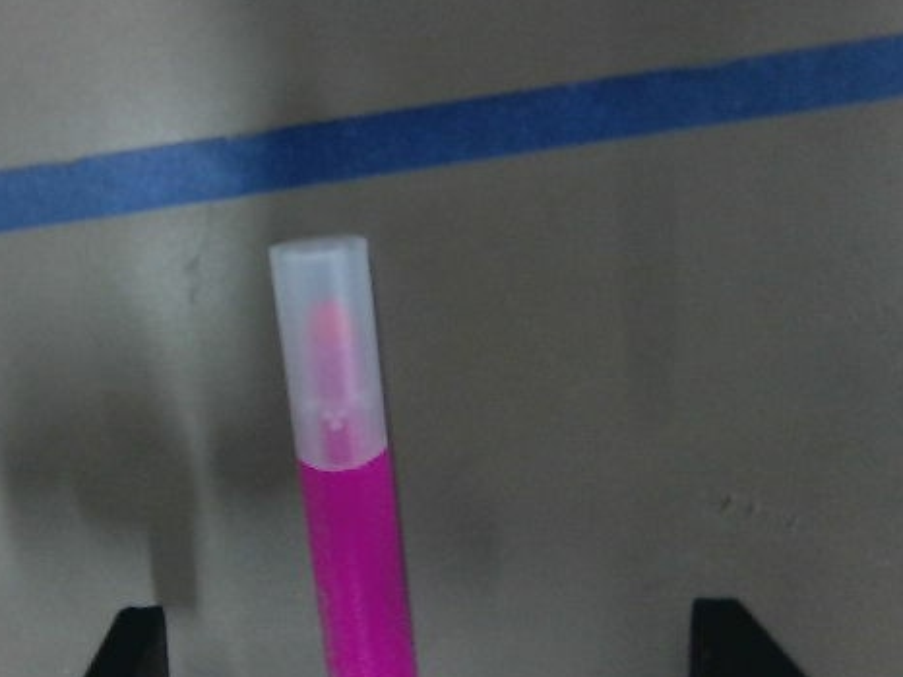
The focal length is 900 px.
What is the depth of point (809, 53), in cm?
14.2
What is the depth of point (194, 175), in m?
0.145
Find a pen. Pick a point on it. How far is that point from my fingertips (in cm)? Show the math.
Where the fingertips would meet: pixel (423, 626), depth ~ 16.0 cm
Pen: pixel (320, 276), depth ~ 14.4 cm
Ahead = object depth - fingertip depth = 14.4 - 16.0 = -1.6 cm
Right of the fingertips ~ -1.8 cm
Down from the fingertips ~ -6.2 cm
Distance = sqrt(ahead**2 + right**2 + down**2) = sqrt((-1.6)**2 + (-1.8)**2 + (-6.2)**2) = 6.7 cm
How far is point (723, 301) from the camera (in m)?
0.151
